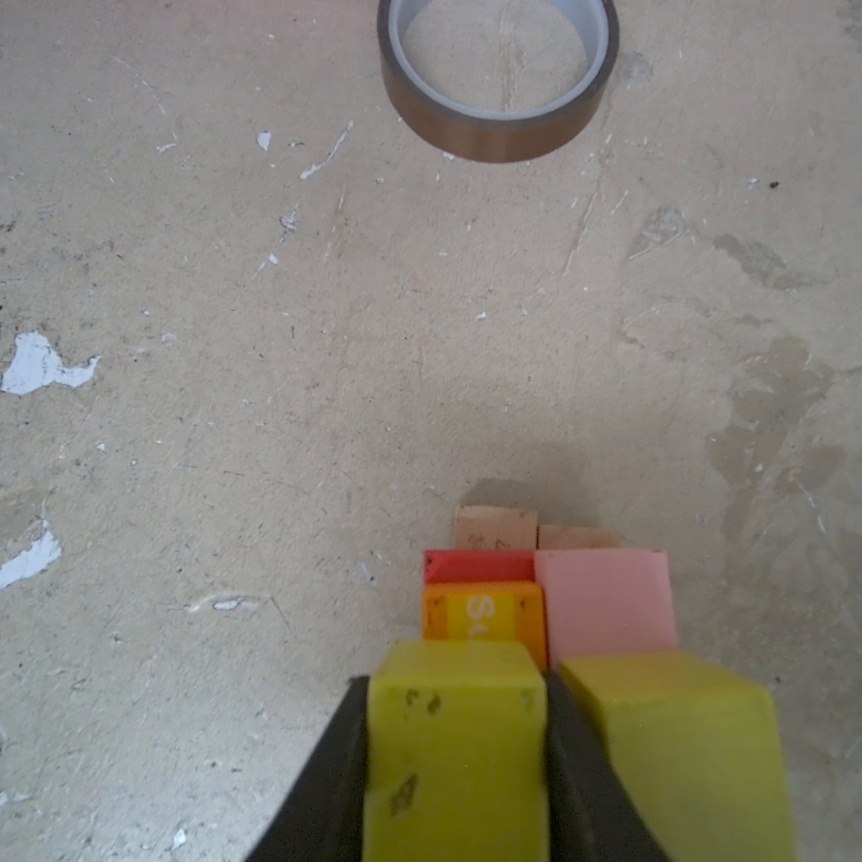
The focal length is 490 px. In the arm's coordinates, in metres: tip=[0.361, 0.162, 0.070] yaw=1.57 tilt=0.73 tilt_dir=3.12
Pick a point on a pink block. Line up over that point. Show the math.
Pink block: at (606, 601)
Going straight down, the gripper lands at: (444, 705)
Gap right in the image ≈ 0.038 m
Gap up in the image ≈ 0.017 m
Image right, in the arm's axes = (cos(yaw), sin(yaw)) = (cos(1.57), sin(1.57)) = (0.001, 1.000)
Image up, in the arm's axes = (-sin(yaw), cos(yaw)) = (-1.000, 0.001)
Move = gap right × image right + gap up × image up = 0.038 × (0.001, 1.000) + 0.017 × (-1.000, 0.001) = (-0.017, 0.038) m
Goal = tip + move = (0.361, 0.162) + (-0.017, 0.038) = (0.344, 0.200) m
Distance to move = √((-0.017)² + 0.038²) = 0.042 m
Lined up already (within 0.02 m)? 0.042 ≥ 0.02, so no
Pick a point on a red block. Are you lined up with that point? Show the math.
Red block: at (478, 564)
Going straight down, the gripper lands at: (444, 705)
Gap right in the image ≈ 0.010 m
Gap up in the image ≈ 0.025 m
Image right, in the arm's axes = (cos(yaw), sin(yaw)) = (cos(1.57), sin(1.57)) = (0.001, 1.000)
Image up, in the arm's axes = (-sin(yaw), cos(yaw)) = (-1.000, 0.001)
Move = gap right × image right + gap up × image up = 0.010 × (0.001, 1.000) + 0.025 × (-1.000, 0.001) = (-0.025, 0.010) m
Goal = tip + move = (0.361, 0.162) + (-0.025, 0.010) = (0.336, 0.172) m
Distance to move = √((-0.025)² + 0.010²) = 0.027 m
Lined up (within 0.02 m)? 0.027 ≥ 0.02, so no
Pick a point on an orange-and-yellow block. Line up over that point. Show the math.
Orange-and-yellow block: at (481, 613)
Going straight down, the gripper lands at: (444, 705)
Gap right in the image ≈ 0.009 m
Gap up in the image ≈ 0.014 m
Image right, in the arm's axes = (cos(yaw), sin(yaw)) = (cos(1.57), sin(1.57)) = (0.001, 1.000)
Image up, in the arm's axes = (-sin(yaw), cos(yaw)) = (-1.000, 0.001)
Move = gap right × image right + gap up × image up = 0.009 × (0.001, 1.000) + 0.014 × (-1.000, 0.001) = (-0.014, 0.009) m
Goal = tip + move = (0.361, 0.162) + (-0.014, 0.009) = (0.347, 0.171) m
Distance to move = √((-0.014)² + 0.009²) = 0.017 m
Lined up already (within 0.02 m)? 0.017 < 0.02, so yes
